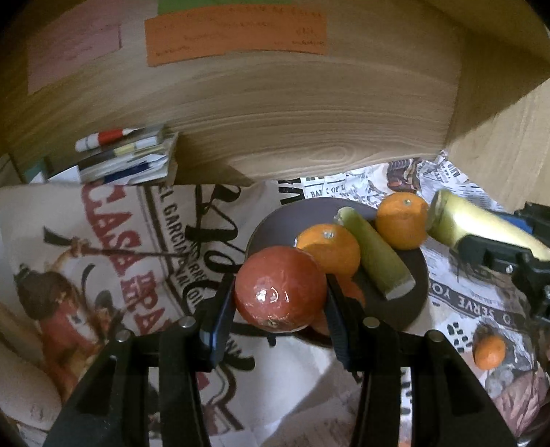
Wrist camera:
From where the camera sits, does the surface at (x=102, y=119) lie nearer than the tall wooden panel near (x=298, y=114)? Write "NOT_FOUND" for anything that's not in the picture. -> Yes
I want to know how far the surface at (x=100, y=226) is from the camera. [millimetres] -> Approx. 137 mm
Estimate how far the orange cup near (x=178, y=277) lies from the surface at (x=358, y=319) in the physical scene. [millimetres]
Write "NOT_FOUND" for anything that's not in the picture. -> NOT_FOUND
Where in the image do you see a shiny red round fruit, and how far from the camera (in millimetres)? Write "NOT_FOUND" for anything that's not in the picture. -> (x=280, y=293), 92 mm
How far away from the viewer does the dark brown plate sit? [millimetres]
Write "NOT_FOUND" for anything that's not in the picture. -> Approx. 254 mm
